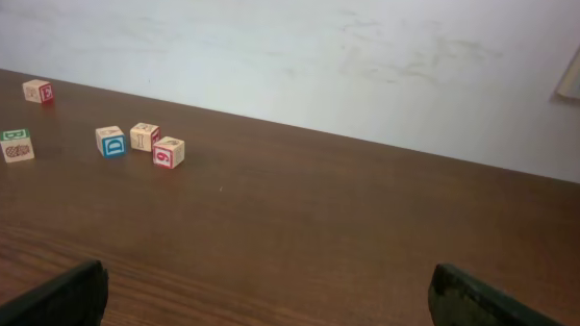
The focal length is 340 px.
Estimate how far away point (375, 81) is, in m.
0.577
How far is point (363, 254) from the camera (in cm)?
36.2
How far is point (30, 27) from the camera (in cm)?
65.2
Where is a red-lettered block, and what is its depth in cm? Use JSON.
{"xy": [169, 149], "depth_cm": 44.5}
